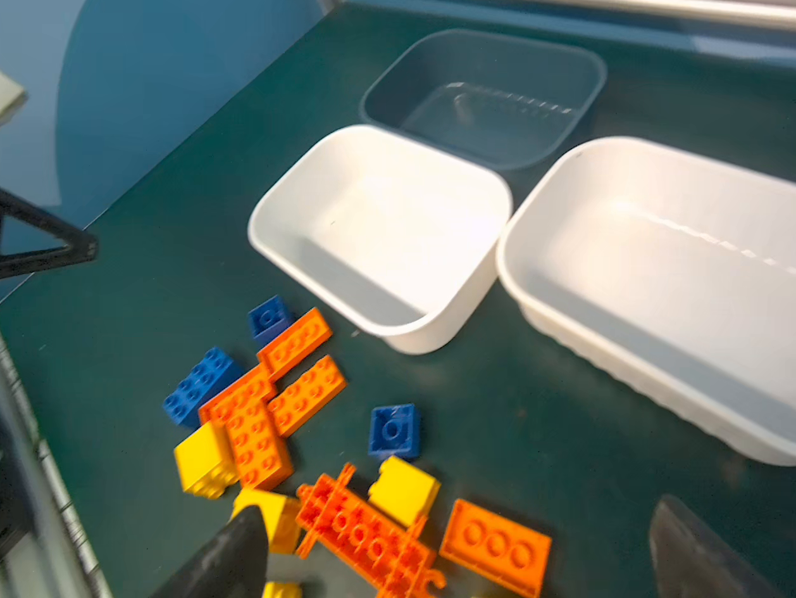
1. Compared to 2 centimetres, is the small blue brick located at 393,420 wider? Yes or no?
Yes.
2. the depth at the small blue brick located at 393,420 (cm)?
32.1 centimetres.
